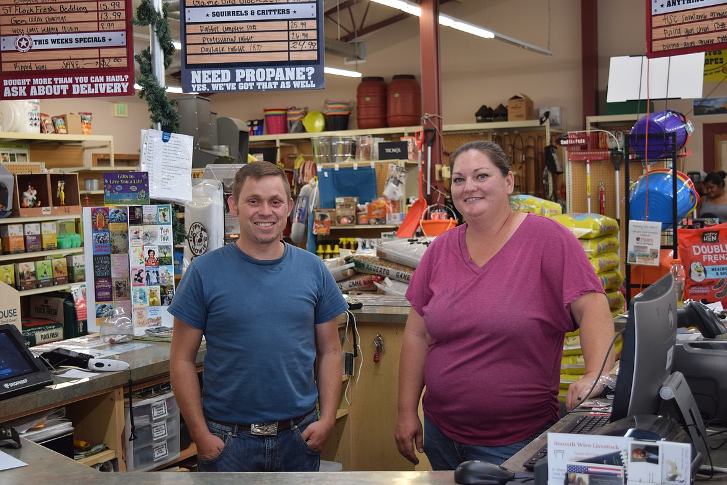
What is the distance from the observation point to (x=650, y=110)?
1127 centimetres

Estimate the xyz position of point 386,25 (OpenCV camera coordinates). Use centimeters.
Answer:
(47, -440, 1477)

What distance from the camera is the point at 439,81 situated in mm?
10664

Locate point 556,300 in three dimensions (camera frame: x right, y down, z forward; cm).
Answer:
(61, 18, 231)

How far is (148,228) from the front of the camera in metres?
3.43

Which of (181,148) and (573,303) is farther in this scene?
(181,148)

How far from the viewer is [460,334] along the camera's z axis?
91.0 inches

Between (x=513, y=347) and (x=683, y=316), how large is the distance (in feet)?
2.27

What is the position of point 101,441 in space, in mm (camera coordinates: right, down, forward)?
(-998, 759, 2770)

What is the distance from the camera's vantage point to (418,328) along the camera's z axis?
2.58 meters

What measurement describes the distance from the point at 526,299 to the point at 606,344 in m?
0.30

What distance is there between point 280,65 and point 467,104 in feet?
35.5

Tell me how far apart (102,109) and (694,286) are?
12847 millimetres

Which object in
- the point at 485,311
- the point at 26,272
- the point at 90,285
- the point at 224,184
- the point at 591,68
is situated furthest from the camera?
the point at 591,68

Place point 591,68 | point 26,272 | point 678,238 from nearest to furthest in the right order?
point 678,238 → point 26,272 → point 591,68

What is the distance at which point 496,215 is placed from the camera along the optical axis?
7.80 ft

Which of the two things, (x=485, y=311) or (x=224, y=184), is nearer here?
(x=485, y=311)

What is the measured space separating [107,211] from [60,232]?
4559mm

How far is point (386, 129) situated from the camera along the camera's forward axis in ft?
43.7

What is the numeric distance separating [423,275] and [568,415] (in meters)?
0.69

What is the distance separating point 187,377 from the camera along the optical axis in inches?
98.3

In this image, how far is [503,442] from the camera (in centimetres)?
230
